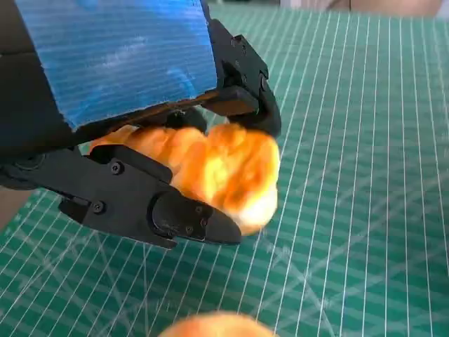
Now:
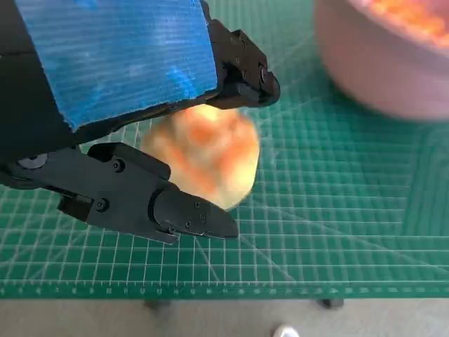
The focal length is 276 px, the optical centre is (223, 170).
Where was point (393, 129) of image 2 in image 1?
out of view
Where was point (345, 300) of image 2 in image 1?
out of view
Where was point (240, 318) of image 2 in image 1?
out of view
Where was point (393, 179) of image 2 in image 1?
out of view
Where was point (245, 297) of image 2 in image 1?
out of view
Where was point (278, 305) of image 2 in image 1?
out of view
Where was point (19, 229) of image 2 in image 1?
out of view
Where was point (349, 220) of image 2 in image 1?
out of view
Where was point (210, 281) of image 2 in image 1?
out of view
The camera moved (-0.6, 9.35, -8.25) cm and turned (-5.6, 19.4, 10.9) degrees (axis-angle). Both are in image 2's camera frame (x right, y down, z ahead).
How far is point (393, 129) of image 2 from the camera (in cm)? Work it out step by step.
Match in image 1: out of view, so can't triangulate
Depth by eye ≈ 24.8 cm
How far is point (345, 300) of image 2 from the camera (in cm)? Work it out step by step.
Match in image 1: out of view, so can't triangulate
Depth by eye ≈ 17.2 cm
